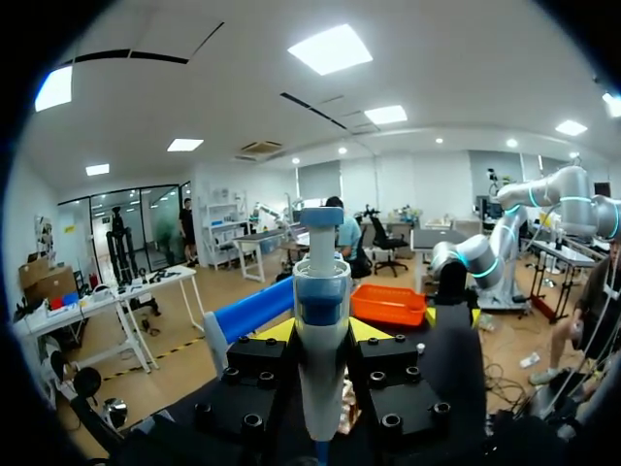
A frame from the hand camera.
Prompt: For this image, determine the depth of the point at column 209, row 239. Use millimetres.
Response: 4334 millimetres

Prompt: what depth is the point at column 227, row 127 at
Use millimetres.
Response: 2688 millimetres

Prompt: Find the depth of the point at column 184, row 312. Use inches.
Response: 88.9 inches

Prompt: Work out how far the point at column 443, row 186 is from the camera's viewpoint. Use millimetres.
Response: 4435 millimetres

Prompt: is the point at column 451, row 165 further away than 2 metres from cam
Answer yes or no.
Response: yes

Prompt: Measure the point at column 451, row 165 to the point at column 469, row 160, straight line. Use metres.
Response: 0.541 metres

